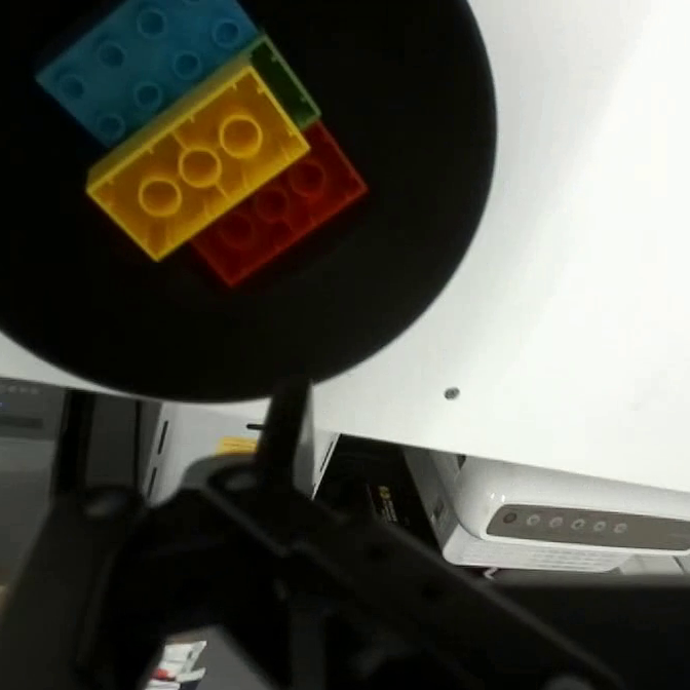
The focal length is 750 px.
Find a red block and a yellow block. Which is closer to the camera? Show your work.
Red block: at (318, 186), depth ≈ 27.1 cm
Yellow block: at (223, 142), depth ≈ 24.2 cm
Compare the depths: 24.2 < 27.1
Closer: yellow block
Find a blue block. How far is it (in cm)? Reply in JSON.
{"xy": [159, 44], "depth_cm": 23.7}
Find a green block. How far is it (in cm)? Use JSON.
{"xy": [269, 63], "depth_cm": 24.7}
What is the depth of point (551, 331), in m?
0.390
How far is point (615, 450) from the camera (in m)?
0.468
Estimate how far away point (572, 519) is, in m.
1.140
